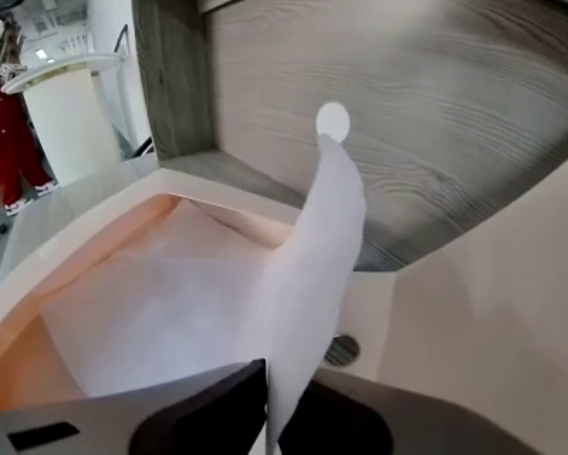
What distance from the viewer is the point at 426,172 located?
17.4 centimetres

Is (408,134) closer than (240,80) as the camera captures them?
Yes

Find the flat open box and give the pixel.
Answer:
(6, 302)

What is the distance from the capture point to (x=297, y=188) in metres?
0.297

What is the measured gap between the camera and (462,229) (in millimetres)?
162

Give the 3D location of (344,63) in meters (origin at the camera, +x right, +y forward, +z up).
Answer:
(0.064, 0.195, 0.170)

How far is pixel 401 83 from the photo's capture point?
163mm

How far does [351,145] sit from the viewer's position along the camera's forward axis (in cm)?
22.0

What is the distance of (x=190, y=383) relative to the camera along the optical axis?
0.214 ft

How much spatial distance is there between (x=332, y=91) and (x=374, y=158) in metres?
0.087

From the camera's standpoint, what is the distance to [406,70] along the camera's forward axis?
15.4 centimetres

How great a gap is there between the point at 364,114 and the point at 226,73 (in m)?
0.279

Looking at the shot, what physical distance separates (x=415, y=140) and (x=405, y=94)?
41 millimetres

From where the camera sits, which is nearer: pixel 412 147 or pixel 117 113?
pixel 412 147

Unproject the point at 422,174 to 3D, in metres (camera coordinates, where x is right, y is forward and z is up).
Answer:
(0.124, 0.177, 0.050)

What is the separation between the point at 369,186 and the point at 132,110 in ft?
5.132

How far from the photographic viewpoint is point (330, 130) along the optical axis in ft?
0.712
